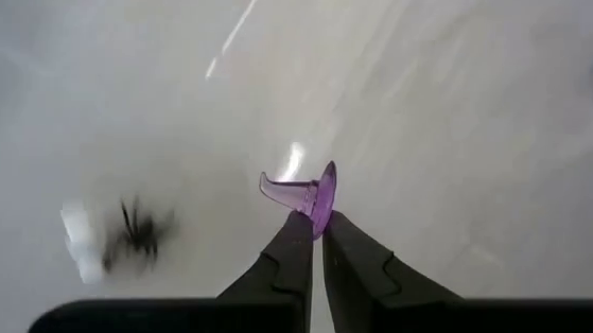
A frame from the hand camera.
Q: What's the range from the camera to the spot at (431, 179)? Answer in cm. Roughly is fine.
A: approximately 20 centimeters
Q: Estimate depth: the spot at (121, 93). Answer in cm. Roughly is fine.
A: approximately 16 centimeters
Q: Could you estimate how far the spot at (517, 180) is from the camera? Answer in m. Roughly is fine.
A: approximately 0.21 meters
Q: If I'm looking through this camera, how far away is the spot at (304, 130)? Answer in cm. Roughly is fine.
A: approximately 18 centimeters
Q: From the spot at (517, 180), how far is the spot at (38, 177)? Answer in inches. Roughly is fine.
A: approximately 10 inches
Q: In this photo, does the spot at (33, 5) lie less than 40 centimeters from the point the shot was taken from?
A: yes
